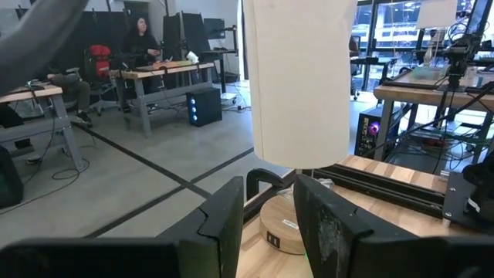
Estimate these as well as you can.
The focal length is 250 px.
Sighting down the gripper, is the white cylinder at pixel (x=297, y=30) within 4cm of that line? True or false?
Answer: False.
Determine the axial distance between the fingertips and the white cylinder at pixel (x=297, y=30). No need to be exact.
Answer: Approx. 23cm.
